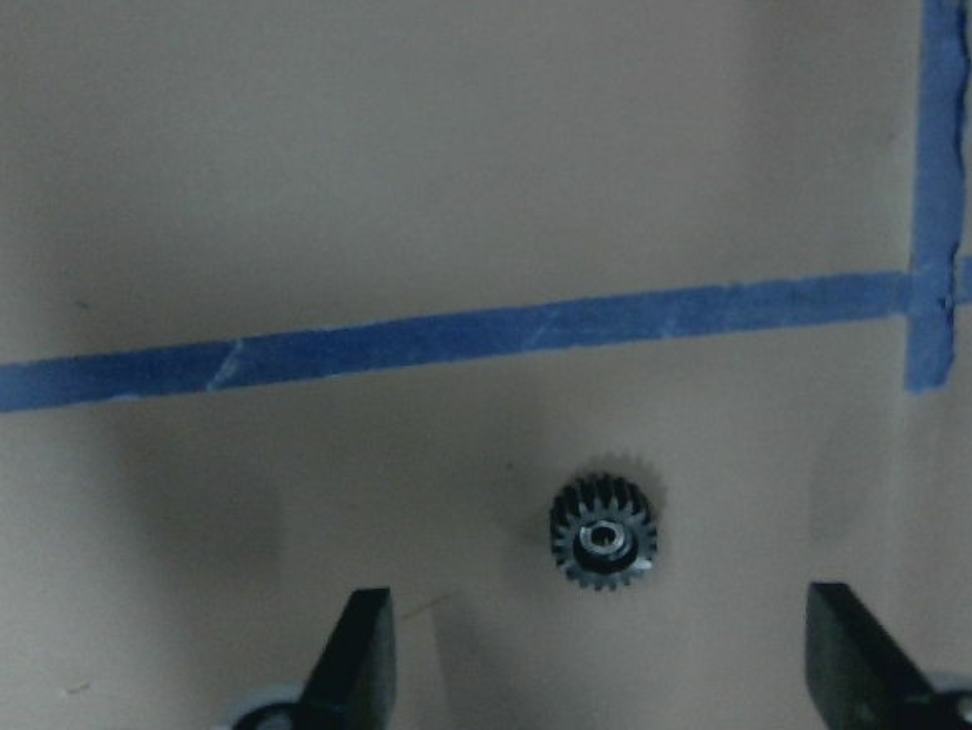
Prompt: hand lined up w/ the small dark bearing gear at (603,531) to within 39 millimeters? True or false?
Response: true

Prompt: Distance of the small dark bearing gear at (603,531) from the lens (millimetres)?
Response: 162

